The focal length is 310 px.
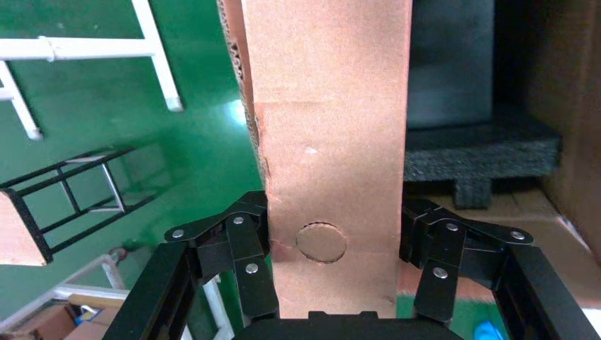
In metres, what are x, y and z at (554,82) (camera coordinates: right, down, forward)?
(0.287, -0.104, 0.346)

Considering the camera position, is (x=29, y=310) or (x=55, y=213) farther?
(x=55, y=213)

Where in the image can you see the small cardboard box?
[329, 142]

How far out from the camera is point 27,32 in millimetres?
1473

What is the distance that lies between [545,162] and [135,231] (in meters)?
2.08

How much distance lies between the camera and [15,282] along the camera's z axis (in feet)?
8.93

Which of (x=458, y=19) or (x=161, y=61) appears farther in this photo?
(x=161, y=61)

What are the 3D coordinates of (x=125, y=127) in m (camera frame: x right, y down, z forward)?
(-0.890, -0.232, 1.549)

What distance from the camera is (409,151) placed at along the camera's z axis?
38.1cm

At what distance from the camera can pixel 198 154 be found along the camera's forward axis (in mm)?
1476

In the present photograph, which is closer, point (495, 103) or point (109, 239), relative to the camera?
point (495, 103)

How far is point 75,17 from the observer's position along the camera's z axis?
134.7cm

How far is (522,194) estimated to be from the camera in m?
0.40

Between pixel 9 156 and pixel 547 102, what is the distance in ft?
8.90

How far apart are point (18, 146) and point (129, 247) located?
35.99 inches

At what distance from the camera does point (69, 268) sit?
7.676 ft

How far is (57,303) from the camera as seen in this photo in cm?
141.8

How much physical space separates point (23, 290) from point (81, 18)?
268.7cm
